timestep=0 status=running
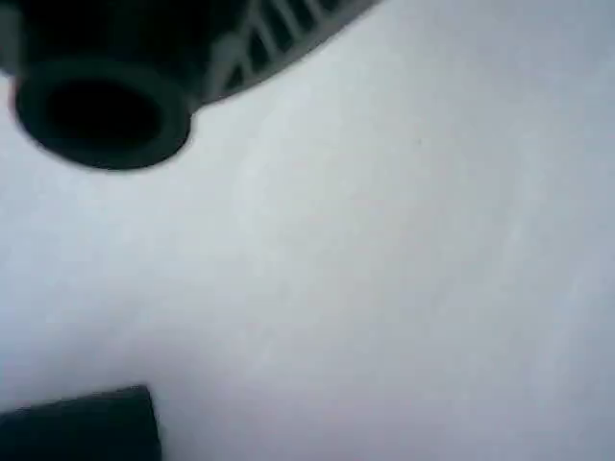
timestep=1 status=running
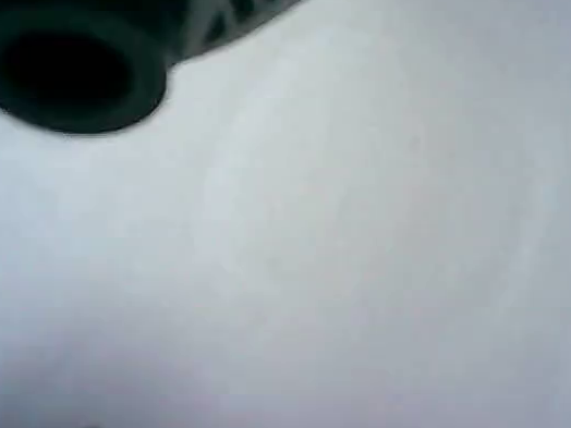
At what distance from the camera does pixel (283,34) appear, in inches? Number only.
6.9
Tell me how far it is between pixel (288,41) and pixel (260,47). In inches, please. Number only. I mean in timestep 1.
0.4
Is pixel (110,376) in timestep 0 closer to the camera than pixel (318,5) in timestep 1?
no
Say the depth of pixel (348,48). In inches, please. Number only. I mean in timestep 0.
6.9
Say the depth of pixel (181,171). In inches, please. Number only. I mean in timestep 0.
7.5
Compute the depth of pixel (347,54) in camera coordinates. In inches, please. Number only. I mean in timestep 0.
7.0
